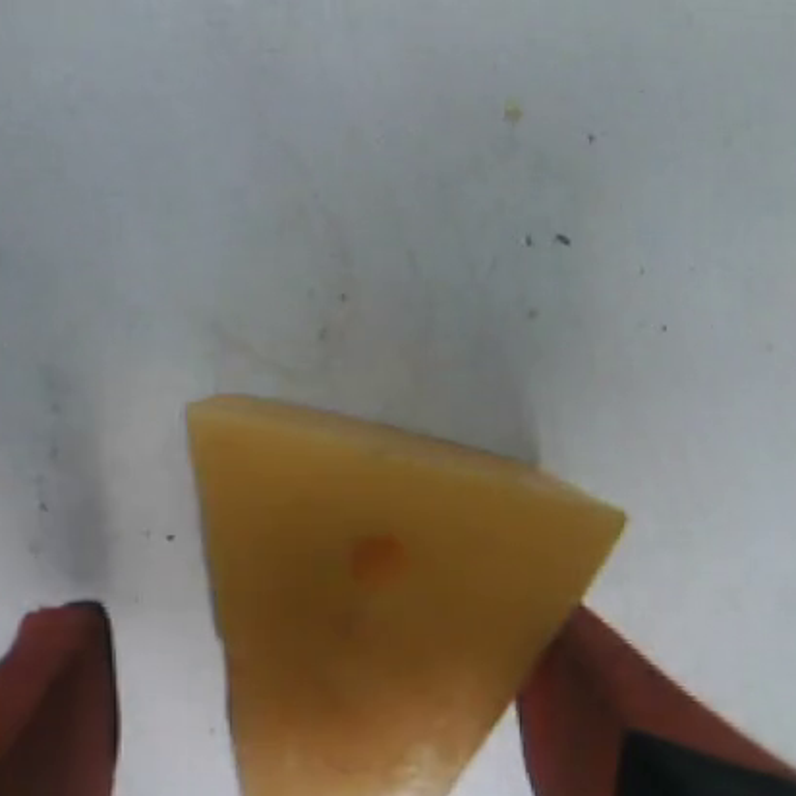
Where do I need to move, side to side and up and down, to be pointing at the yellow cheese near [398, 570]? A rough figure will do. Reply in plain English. Lining up the fingers on the yellow cheese means moving them 1 centimetre right and 2 centimetres up.
